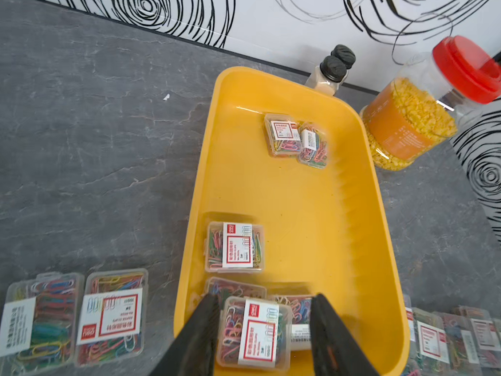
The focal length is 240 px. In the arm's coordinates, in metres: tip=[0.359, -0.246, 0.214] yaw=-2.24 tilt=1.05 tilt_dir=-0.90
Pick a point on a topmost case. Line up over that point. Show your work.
Topmost case: at (253, 334)
Where the gripper would land: (193, 312)
Error right in the image ≈ 0.051 m
Error up in the image ≈ -0.017 m
Image right, in the arm's axes = (cos(yaw), sin(yaw)) = (cos(-2.24), sin(-2.24)) = (-0.620, -0.784)
Image up, in the arm's axes = (-sin(yaw), cos(yaw)) = (0.784, -0.620)
Move = error right * image right + error up * image up = 0.051 * (-0.620, -0.784) + (-0.017) * (0.784, -0.620) = (-0.045, -0.029) m
Goal = tip + move = (0.359, -0.246) + (-0.045, -0.029) = (0.314, -0.275) m
Distance to move = sqrt((-0.045)^2 + (-0.029)^2) = 0.054 m
Already lined up (within 0.02 m)? 0.054 >= 0.02, so no
